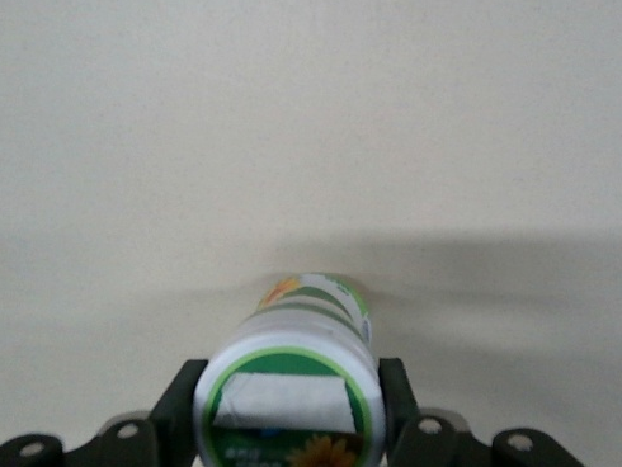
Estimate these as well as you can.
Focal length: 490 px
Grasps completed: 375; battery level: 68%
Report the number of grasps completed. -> 375 grasps
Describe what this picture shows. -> A white container with a green label and yellow-orange flower pictures sits between two black gripper jaws in front of a plain off-white surface.
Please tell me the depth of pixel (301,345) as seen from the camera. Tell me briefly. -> I'd estimate 13.2cm.
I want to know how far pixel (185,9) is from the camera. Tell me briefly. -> That's 21.2cm.
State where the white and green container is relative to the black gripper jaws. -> Between the gripper jaws
